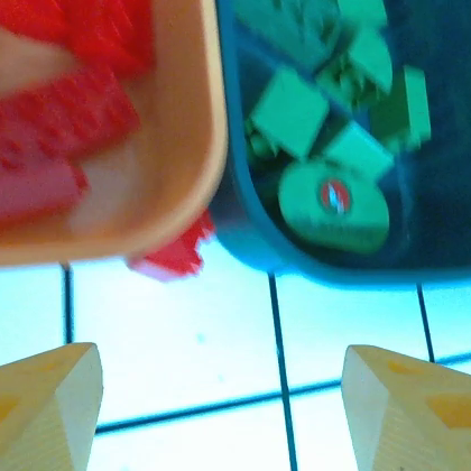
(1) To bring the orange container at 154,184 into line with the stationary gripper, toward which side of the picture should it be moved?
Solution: right
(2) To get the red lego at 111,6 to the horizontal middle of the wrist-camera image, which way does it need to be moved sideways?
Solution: right
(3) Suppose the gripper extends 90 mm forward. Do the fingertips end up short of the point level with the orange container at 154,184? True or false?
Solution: true
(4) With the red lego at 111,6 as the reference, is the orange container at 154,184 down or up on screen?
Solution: down
